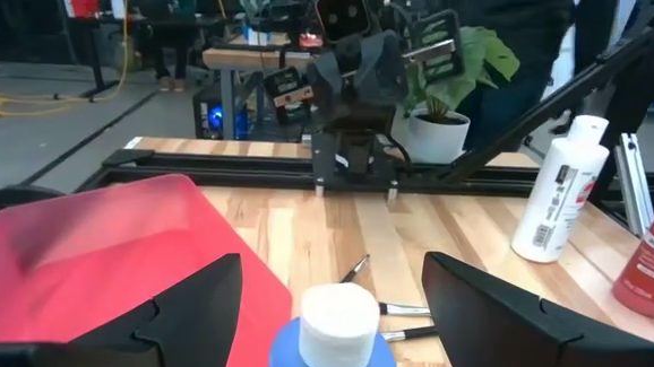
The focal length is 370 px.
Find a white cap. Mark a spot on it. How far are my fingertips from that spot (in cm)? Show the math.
Where the fingertips would meet: pixel (339, 270), depth ≈ 11.0 cm
White cap: pixel (588, 125), depth ≈ 34.9 cm
Ahead = object depth - fingertip depth = 34.9 - 11.0 = 23.9 cm
Right of the fingertips ≈ 26.3 cm
Down from the fingertips ≈ -9.7 cm
Total distance = √(ahead² + right² + down²) = √(23.9² + 26.3² + (-9.7)²) = 36.8 cm
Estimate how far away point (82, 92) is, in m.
3.900
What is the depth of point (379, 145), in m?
0.570
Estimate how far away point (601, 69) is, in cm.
46.2
